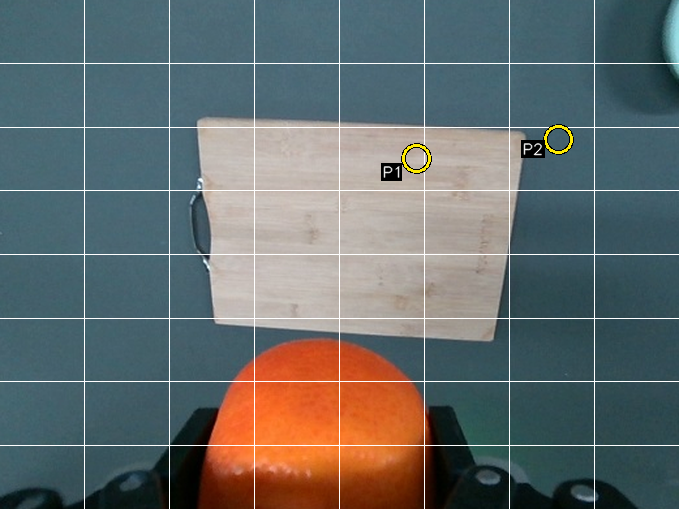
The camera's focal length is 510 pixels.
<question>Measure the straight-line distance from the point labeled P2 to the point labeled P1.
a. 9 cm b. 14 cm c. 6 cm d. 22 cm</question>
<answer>b. 14 cm</answer>
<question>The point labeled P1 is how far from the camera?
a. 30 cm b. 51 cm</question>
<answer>b. 51 cm</answer>
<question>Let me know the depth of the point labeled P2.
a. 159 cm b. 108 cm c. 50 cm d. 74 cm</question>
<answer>c. 50 cm</answer>
